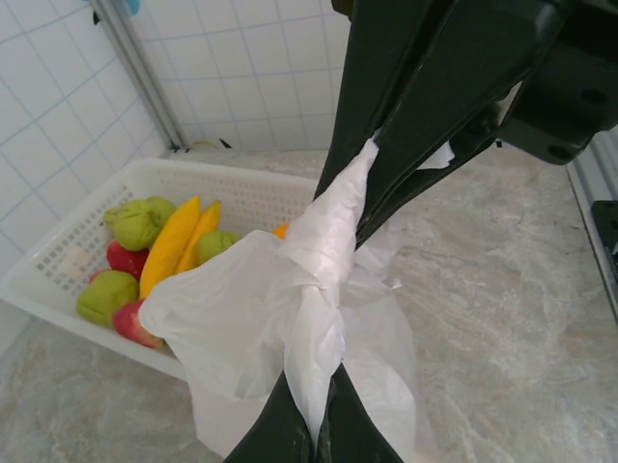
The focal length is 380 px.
Prompt: Estimate the straight-line distance from the gripper tips to the plastic bag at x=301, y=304.
Response: 1.8cm.

